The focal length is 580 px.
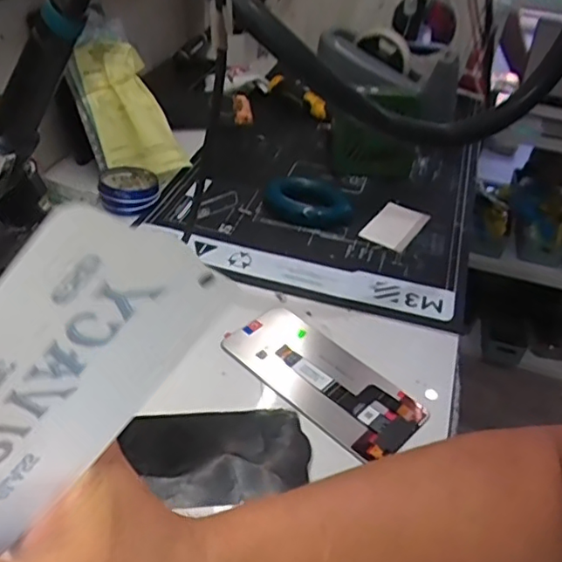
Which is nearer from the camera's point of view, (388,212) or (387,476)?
(387,476)

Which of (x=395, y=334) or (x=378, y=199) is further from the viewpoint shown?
(x=378, y=199)

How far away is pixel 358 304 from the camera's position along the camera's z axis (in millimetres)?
521

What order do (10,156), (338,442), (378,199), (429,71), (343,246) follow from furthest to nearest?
(429,71) > (378,199) > (343,246) > (10,156) > (338,442)

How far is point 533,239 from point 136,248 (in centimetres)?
140.1

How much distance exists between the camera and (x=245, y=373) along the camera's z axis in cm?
45.7

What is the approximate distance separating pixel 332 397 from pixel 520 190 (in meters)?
1.42

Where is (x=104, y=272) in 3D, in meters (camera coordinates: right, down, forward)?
(-0.052, -0.002, 0.170)

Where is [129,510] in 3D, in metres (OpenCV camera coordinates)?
(-0.059, 0.089, 0.226)

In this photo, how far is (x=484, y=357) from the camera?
59.07 inches

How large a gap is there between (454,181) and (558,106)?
945 millimetres

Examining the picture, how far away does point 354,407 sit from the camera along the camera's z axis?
17.02 inches

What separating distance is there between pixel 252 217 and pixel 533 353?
1.12m

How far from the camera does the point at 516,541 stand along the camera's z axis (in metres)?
0.30

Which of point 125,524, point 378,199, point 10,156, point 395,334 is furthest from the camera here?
point 378,199

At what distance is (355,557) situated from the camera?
274 mm

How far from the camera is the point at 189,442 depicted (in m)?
0.40

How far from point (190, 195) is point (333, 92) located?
0.34 metres

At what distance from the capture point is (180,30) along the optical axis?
3.144 ft

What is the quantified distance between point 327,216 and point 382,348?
0.18 m

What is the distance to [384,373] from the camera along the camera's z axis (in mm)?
460

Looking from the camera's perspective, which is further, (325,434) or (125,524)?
(325,434)

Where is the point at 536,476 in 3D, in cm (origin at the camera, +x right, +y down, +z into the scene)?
(13.8, 10.5, 31.4)
